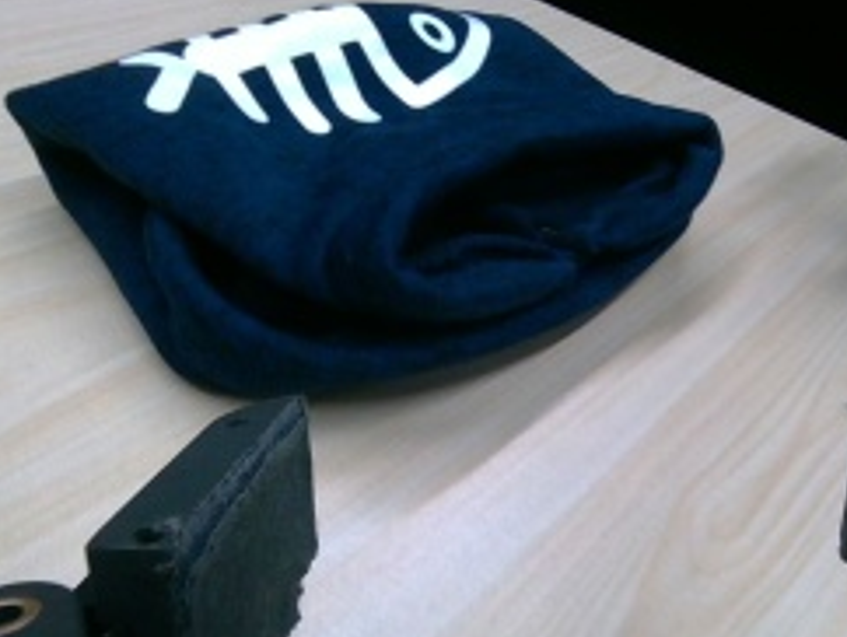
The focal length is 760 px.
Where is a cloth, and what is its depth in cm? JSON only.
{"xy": [369, 194], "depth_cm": 20.6}
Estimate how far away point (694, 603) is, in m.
0.193
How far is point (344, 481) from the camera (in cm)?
20.2
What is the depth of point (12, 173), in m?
0.270
